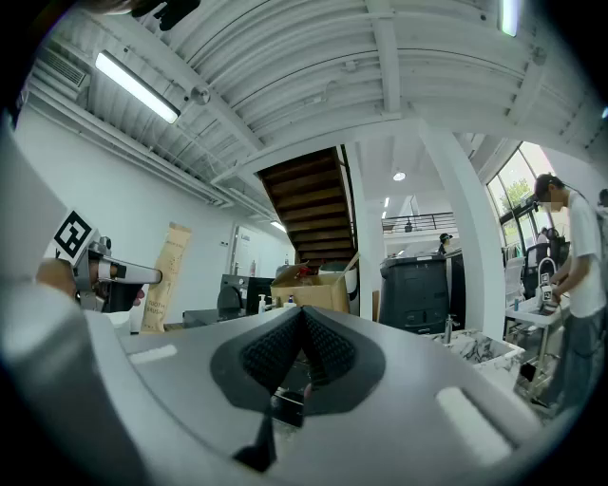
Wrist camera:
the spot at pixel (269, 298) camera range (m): 1.06
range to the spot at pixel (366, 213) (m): 1.18
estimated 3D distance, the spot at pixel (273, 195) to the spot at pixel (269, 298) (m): 1.81
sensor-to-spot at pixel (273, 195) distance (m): 2.37
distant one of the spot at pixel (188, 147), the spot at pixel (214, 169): spot at pixel (214, 169)
